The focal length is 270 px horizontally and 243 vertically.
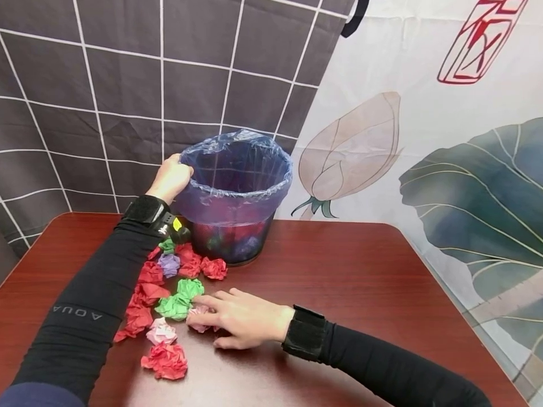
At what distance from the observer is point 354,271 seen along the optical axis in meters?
0.681

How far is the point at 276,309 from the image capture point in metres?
0.436

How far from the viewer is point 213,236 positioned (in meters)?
0.561

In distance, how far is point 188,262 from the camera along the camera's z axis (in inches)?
23.18

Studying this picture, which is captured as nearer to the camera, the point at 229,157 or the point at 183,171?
the point at 183,171

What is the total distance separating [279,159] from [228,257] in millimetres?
277

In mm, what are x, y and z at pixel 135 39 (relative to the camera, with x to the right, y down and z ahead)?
(-224, -302, 419)

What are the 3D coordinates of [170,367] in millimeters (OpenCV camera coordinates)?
(-164, 296, 416)

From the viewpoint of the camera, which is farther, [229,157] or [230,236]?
[229,157]

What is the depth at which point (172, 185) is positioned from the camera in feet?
1.402

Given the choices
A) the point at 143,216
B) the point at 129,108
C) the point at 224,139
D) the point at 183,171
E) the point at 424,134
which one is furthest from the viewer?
the point at 424,134

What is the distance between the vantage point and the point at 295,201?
77.0 centimetres

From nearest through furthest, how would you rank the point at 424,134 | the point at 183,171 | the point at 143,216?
the point at 143,216 < the point at 183,171 < the point at 424,134

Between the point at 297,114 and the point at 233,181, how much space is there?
0.239m

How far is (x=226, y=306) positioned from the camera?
0.454 metres

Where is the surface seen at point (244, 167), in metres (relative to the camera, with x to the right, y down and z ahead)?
(-0.067, -0.099, 0.649)

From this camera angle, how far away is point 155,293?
50.8 centimetres

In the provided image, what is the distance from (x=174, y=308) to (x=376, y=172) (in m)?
0.594

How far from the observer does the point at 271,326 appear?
412mm

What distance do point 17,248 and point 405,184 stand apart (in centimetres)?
103.7

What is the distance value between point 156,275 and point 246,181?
0.327 m

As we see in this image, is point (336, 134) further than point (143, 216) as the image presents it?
Yes

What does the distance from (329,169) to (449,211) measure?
0.327 metres
